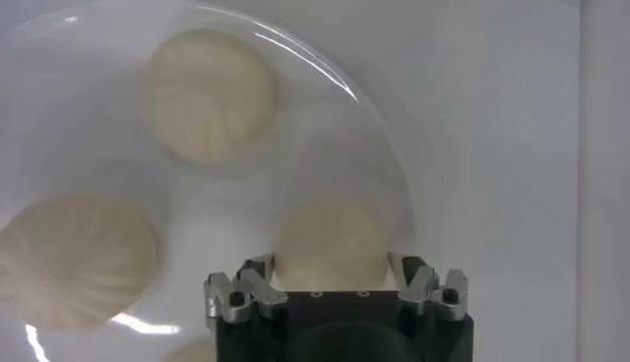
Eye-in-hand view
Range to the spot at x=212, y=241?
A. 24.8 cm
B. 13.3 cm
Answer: A. 24.8 cm
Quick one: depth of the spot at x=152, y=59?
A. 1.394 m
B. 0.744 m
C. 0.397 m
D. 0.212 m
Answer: D. 0.212 m
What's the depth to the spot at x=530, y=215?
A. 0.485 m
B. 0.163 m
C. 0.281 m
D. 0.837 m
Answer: C. 0.281 m
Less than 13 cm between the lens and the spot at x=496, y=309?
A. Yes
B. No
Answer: B. No
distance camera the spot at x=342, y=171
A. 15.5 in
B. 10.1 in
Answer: B. 10.1 in
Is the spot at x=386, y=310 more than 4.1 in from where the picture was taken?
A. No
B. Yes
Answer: B. Yes
